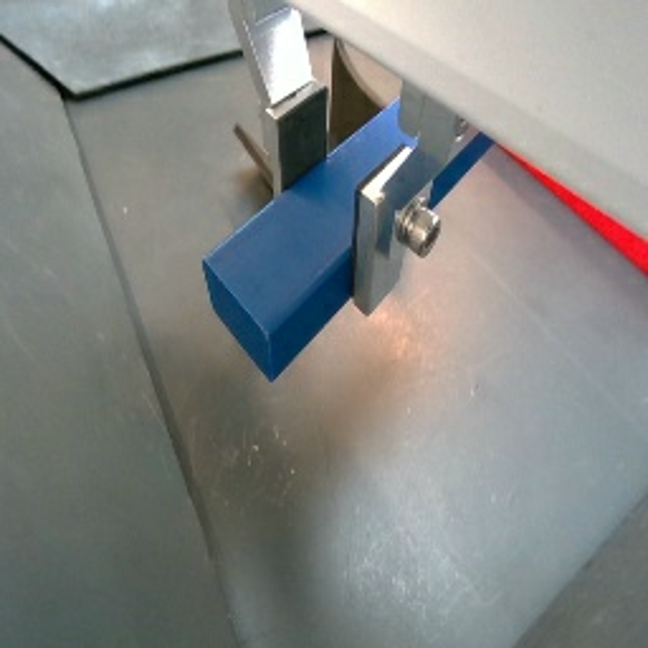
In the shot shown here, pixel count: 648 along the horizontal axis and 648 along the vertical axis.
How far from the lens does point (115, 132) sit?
388mm

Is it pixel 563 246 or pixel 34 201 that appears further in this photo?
pixel 563 246

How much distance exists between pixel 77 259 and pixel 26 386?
10.0 cm

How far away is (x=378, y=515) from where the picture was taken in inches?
8.32

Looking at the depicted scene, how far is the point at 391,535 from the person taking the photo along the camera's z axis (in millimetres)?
206

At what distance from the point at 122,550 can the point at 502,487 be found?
0.638ft

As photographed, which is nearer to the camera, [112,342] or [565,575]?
[565,575]

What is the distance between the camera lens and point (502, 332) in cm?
27.8

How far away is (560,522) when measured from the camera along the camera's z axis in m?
0.21

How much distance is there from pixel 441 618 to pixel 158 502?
0.466ft

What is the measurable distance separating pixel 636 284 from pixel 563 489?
168 millimetres

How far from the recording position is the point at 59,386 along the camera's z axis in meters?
0.19

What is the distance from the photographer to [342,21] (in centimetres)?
8.1

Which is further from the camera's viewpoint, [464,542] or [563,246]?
[563,246]

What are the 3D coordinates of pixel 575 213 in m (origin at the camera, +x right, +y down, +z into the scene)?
(0.231, -0.073, 0.348)

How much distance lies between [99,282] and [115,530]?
140 millimetres

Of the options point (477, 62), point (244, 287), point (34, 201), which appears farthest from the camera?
point (34, 201)

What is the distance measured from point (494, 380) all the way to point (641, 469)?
0.285 feet

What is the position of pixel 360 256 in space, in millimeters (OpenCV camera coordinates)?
(14, -16, 129)

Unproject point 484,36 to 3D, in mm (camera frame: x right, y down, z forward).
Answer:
(27, -35, 63)

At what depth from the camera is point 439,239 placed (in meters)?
0.33

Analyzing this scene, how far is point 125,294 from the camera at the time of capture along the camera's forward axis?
0.929ft

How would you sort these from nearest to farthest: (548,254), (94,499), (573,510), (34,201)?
(94,499) < (573,510) < (34,201) < (548,254)
